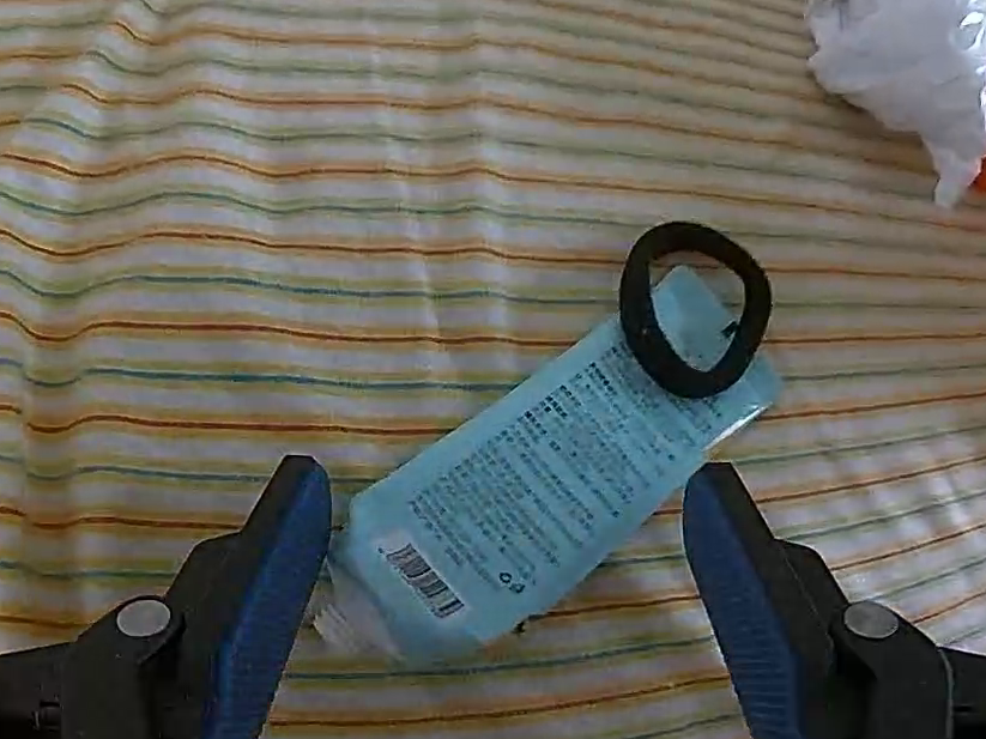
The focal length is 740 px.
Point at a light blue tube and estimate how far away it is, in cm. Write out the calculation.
Position in the image: (561, 478)
Endpoints: (484, 411), (594, 567)
Span in the image = sqrt((594 - 484)^2 + (567 - 411)^2) = 191 px
Actual span ≈ 3.5 cm
Distance from the camera = focal length * actual span / span in the image = 740 * 3.5 / 191 = 13.6 cm
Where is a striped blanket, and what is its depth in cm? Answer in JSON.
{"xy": [261, 71], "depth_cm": 15.6}
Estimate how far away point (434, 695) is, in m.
0.117
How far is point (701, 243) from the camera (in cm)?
16.2
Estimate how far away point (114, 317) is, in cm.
12.7
